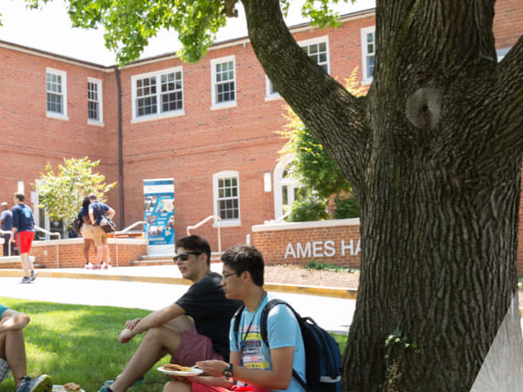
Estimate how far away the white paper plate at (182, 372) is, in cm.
409.0
